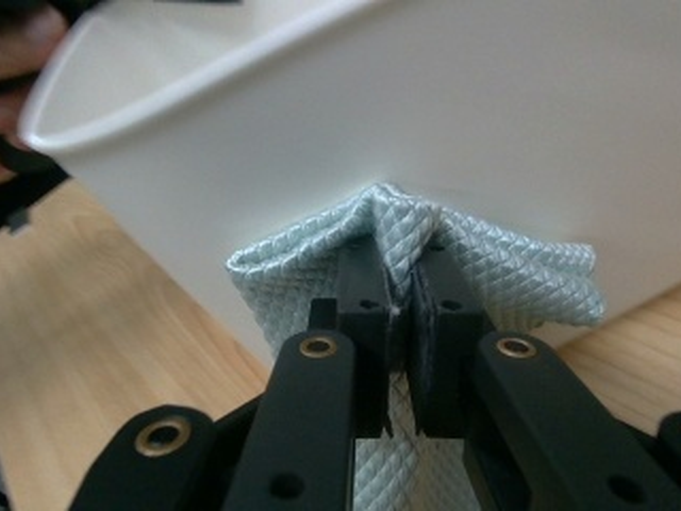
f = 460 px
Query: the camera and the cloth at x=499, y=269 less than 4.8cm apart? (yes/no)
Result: No.
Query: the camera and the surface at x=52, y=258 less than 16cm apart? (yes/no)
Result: No.
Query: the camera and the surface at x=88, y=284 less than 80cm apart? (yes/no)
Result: Yes.
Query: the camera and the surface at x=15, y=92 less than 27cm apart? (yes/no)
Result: Yes.
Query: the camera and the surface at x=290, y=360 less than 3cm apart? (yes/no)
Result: No.
